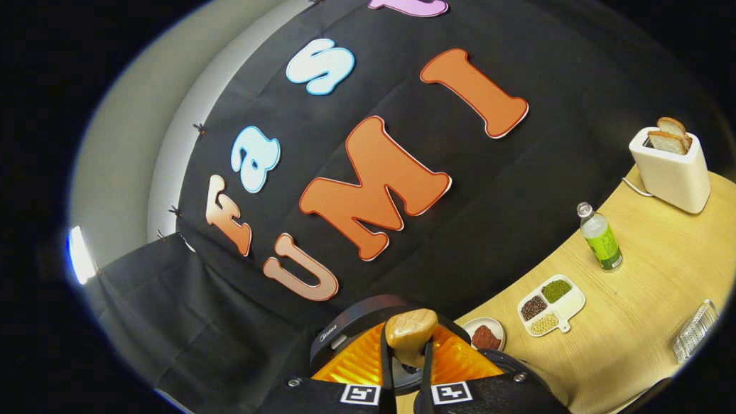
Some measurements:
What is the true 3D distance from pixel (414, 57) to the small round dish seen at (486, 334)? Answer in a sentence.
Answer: The segment joining pixel (414, 57) and the small round dish seen at (486, 334) has a length of 920 mm.
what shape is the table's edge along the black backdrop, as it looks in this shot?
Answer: Curved, like an arc
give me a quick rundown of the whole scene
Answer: A gripper with orange fingers is holding a tan object near a light wooden table against a black cloth backdrop with big colourful letters on it. On the table are a white toaster with bread, a bottle, a divided dish of small grains or beans, and a small plate with something reddish-brown on it. The view is wide-angle, with dark rounded edges.
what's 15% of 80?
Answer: 15% of 80 is 12.
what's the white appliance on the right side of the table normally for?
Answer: Toasting bread
